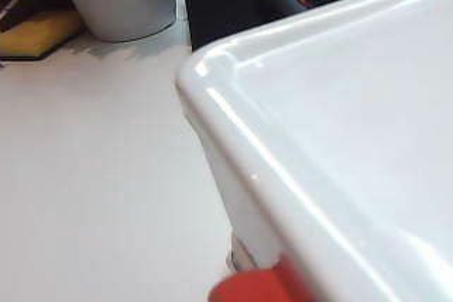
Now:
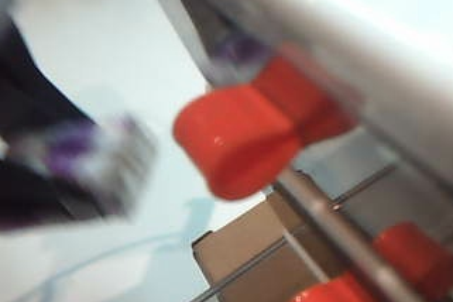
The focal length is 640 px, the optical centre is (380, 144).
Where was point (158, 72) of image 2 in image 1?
[139, 174]
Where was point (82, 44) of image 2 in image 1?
[66, 135]
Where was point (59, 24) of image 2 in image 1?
[46, 112]
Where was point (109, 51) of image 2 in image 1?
[92, 146]
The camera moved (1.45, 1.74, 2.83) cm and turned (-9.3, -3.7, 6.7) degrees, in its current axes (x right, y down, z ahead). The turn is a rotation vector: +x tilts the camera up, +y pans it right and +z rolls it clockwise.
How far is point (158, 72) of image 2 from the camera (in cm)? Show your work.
In image 1: (139, 174)
Lens distortion: small
With the camera's turn undone = (139, 174) rotated by (9.3, 3.7, -6.7) degrees = (184, 96)
Parallax in x = 184 - 158 = 26 px
Pixels from centre = 184 - 380 = -196 px
Depth = (focal length * move right - pixels from centre * move ahead) / parallax = (640 * 1.45 - (-196) * 2.83) / 26 = (928 - (-554.68)) / 26 = 1482.68 / 26 = 57.0 cm
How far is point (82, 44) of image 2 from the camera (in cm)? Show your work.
In image 1: (66, 135)
Lens distortion: small
With the camera's turn undone = (66, 135) rotated by (9.3, 3.7, -6.7) degrees = (108, 66)
Parallax in x = 108 - 82 = 26 px
Pixels from centre = 108 - 380 = -272 px
Depth = (focal length * move right - pixels from centre * move ahead) / parallax = (640 * 1.45 - (-272) * 2.83) / 26 = (928 - (-769.76)) / 26 = 1697.76 / 26 = 65.3 cm
